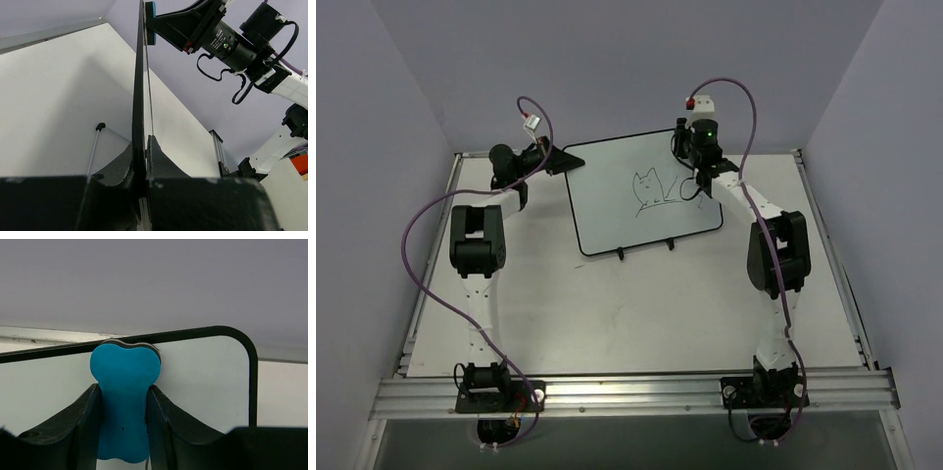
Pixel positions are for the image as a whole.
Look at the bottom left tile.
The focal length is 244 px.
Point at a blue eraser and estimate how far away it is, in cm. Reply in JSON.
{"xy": [124, 387], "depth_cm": 13.2}
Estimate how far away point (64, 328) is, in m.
0.411
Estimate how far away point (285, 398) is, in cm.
32.7
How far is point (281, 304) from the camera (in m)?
0.315
